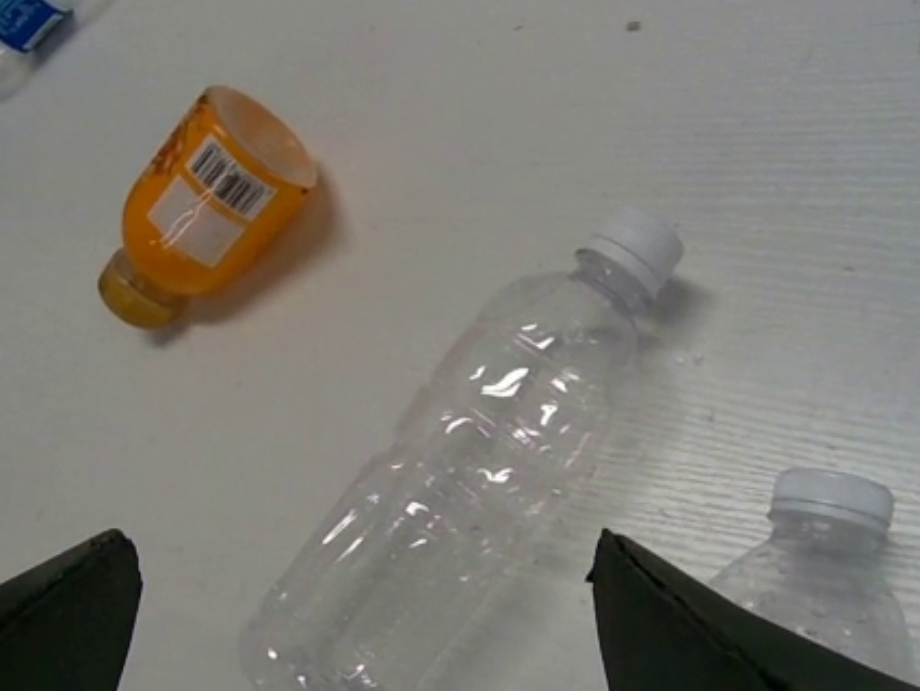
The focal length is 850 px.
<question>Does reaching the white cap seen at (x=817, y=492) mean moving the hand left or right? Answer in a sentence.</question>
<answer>The side of the gripper that the white cap seen at (x=817, y=492) is on is the right.</answer>
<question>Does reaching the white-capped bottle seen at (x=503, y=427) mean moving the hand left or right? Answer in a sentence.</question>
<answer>The side of the gripper that the white-capped bottle seen at (x=503, y=427) is on is the right.</answer>
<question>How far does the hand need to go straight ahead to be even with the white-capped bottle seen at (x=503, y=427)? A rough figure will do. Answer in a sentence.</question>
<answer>The fingertips would come level with the white-capped bottle seen at (x=503, y=427) after a forward move of 0.11 m.</answer>
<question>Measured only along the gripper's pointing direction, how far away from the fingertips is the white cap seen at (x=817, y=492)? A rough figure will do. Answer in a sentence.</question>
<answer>The approach depth from the fingertips to the white cap seen at (x=817, y=492) is about 0.06 m.</answer>
